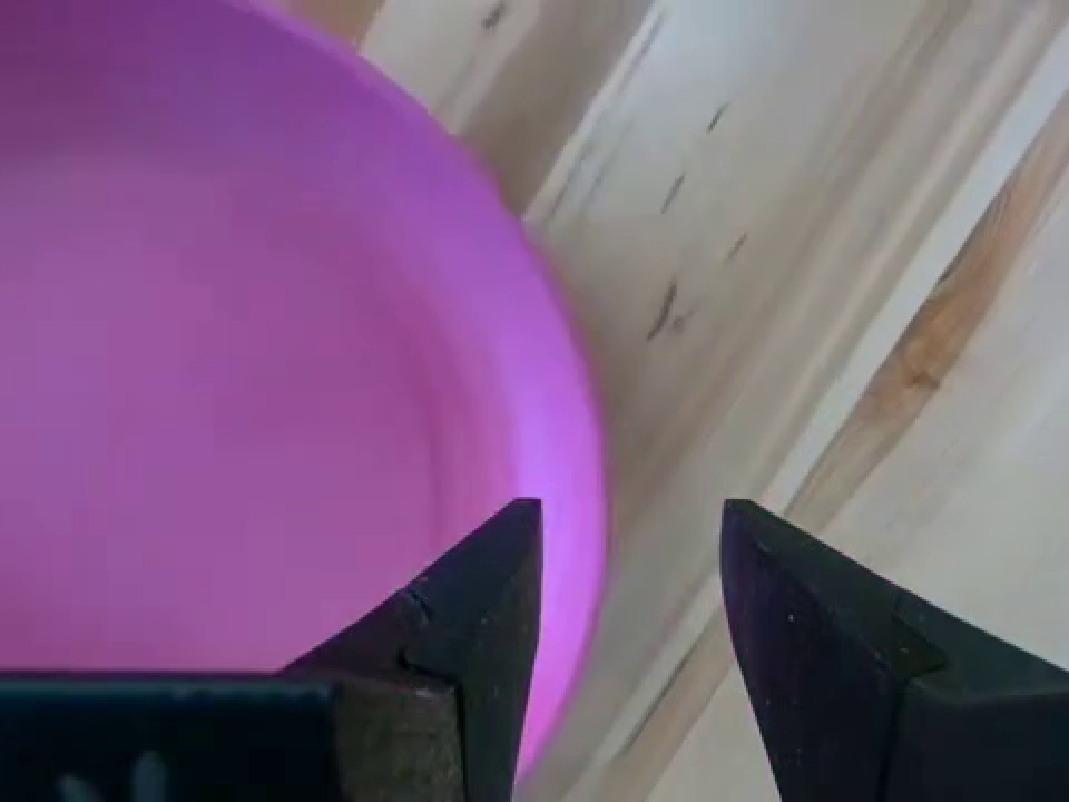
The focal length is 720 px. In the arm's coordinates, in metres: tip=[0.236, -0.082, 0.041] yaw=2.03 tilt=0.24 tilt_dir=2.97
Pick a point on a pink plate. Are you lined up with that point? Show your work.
Pink plate: at (221, 368)
Spot straight below the gripper: (607, 483)
Offset right in the picture ≈ -0.076 m
Offset up in the picture ≈ 0.021 m
Picture right, in the arm's axes = (cos(yaw), sin(yaw)) = (cos(2.03), sin(2.03)) = (-0.443, 0.896)
Picture up, in the arm's axes = (-sin(yaw), cos(yaw)) = (-0.896, -0.443)
Move = offset right * picture right + offset up * picture up = -0.076 * (-0.443, 0.896) + 0.021 * (-0.896, -0.443) = (0.015, -0.077) m
Target = tip + move = (0.236, -0.082) + (0.015, -0.077) = (0.251, -0.159) m
Length of the move = sqrt(0.015^2 + (-0.077)^2) = 0.078 m
Lined up (within 0.02 m)? 0.078 >= 0.02, so no
